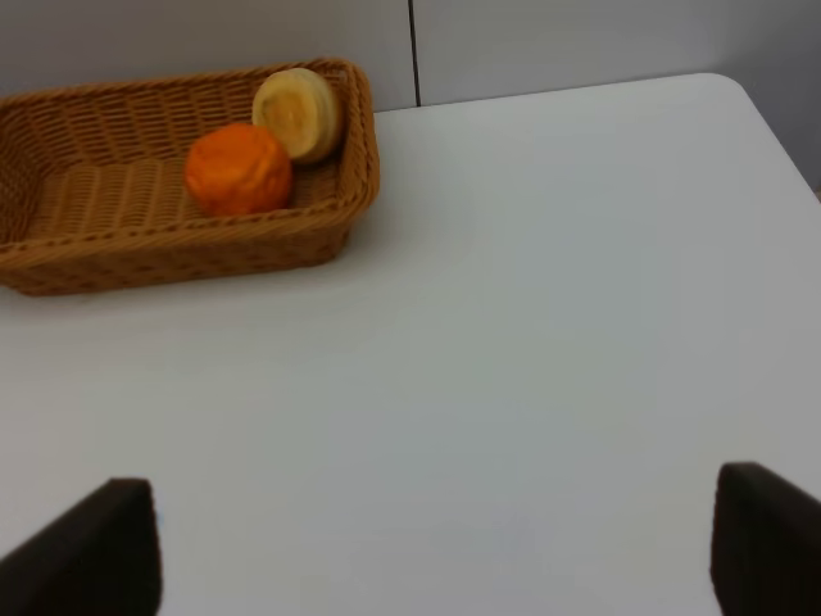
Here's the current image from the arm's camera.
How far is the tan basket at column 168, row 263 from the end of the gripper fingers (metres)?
Approx. 0.436m.

